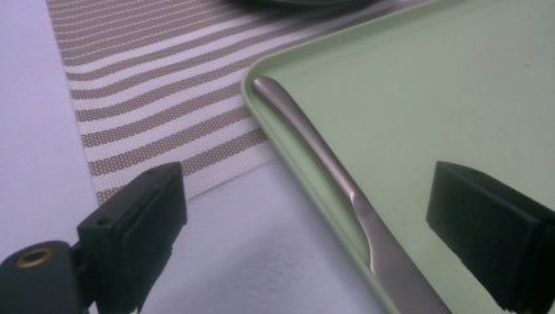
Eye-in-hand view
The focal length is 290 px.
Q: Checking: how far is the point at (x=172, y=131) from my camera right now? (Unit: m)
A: About 0.181 metres
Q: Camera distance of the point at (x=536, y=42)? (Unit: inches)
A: About 9.4 inches
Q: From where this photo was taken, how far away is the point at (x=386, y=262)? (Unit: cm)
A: About 13.7 centimetres
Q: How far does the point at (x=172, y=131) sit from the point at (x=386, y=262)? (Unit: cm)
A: About 14.4 centimetres
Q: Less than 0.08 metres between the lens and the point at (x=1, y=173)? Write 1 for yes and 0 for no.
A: 0
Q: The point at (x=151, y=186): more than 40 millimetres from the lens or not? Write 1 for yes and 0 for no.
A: 1
